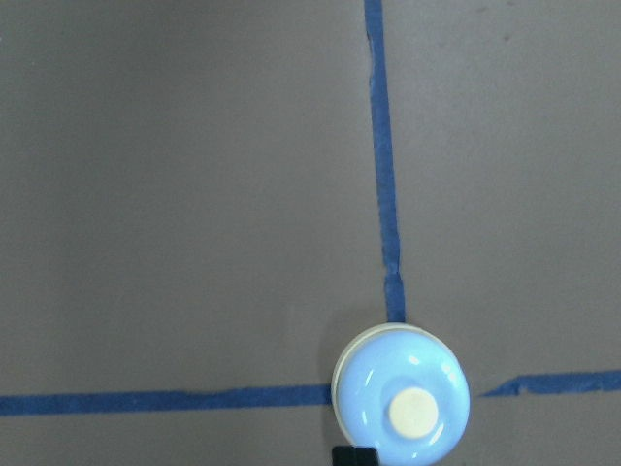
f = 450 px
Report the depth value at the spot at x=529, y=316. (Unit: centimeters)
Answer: Maybe 23.3cm.
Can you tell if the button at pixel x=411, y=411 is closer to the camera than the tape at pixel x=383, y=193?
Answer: yes
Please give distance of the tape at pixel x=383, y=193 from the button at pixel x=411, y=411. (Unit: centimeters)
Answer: My estimate is 11.0cm.
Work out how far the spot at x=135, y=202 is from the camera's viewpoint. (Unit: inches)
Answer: Somewhere near 9.5in.
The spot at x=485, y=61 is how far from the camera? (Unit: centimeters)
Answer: 25.1cm or so.
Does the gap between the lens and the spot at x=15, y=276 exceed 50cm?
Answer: no
